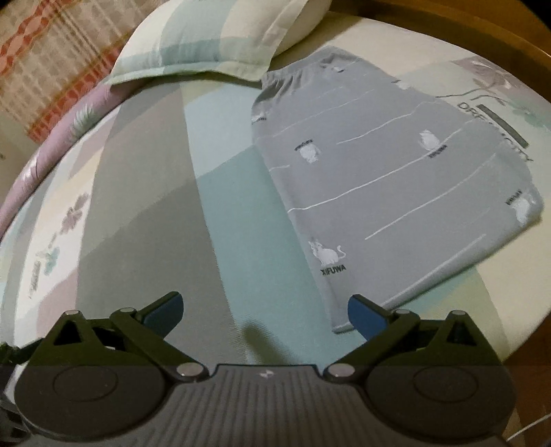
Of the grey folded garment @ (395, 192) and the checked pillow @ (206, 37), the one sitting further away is the checked pillow.
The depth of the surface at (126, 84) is sixty-five centimetres.
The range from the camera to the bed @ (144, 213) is thirty centimetres.
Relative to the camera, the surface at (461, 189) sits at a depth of fifteen centimetres.
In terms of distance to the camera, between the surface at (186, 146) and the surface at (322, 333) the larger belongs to the surface at (186, 146).
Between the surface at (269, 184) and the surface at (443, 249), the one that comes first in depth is the surface at (443, 249).
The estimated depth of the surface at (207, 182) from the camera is twenty-eight centimetres.
